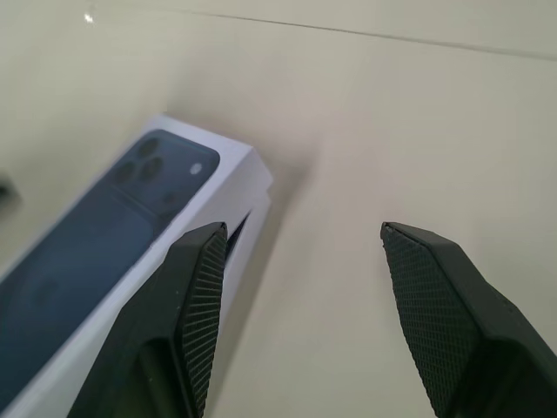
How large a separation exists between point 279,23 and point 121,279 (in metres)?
0.22

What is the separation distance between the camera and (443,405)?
67 mm

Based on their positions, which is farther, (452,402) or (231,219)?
(231,219)

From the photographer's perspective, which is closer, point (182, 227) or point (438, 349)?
point (438, 349)

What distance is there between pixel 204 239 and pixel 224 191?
3.00 inches

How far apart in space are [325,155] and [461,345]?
0.15 m

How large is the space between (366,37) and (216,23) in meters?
0.13

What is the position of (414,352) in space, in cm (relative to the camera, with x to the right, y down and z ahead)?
(3.3, 3.3, 7.9)

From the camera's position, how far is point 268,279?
0.574 feet

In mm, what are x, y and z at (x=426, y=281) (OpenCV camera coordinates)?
(33, 16, 74)

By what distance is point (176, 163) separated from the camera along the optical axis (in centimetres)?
17.2

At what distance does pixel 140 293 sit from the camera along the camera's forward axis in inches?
2.68

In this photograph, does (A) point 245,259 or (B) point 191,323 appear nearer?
(B) point 191,323

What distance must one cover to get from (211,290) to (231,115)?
0.18 meters

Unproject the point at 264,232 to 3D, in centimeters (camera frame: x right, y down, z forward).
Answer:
(-0.5, 1.3, 18.6)

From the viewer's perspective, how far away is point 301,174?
0.643 ft

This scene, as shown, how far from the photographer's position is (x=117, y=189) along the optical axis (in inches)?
7.00

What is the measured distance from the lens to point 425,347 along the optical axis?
74mm

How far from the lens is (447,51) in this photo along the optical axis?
0.683 ft

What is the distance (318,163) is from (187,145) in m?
0.07

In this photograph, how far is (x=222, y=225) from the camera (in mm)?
97
